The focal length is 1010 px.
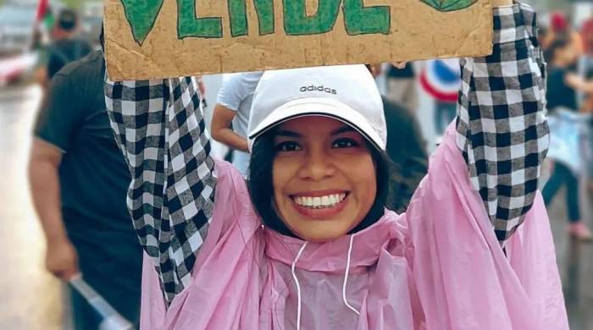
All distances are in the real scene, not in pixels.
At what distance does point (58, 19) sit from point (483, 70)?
5.64 m

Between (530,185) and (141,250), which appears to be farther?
(141,250)

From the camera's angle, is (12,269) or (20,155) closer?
(12,269)

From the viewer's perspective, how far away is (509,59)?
1771mm

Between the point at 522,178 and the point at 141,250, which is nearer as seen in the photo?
the point at 522,178

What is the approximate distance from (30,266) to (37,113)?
3.19 meters

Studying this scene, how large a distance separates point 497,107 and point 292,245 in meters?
0.50

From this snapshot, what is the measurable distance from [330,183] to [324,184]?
0.01 m

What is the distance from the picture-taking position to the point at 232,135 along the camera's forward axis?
3.48 metres

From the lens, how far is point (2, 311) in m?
5.55

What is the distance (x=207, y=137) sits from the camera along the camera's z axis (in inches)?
78.5

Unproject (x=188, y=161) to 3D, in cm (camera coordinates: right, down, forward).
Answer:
(-21, -1, 193)

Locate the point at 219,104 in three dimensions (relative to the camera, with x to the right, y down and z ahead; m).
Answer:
(-0.27, -0.21, 3.56)

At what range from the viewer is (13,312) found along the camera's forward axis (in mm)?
5527

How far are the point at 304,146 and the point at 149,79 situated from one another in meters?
0.37

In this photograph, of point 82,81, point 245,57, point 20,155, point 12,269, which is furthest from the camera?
point 20,155

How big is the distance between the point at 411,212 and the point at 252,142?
353 mm

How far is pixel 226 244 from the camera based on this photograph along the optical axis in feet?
6.57

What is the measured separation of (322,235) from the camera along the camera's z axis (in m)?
1.98

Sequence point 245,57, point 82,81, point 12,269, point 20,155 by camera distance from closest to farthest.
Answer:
point 245,57
point 82,81
point 12,269
point 20,155

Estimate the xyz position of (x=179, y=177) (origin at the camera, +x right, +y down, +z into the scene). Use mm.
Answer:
(-224, 23, 1929)

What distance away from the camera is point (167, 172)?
1920 mm

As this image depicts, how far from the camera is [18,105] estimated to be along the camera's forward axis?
18578 mm
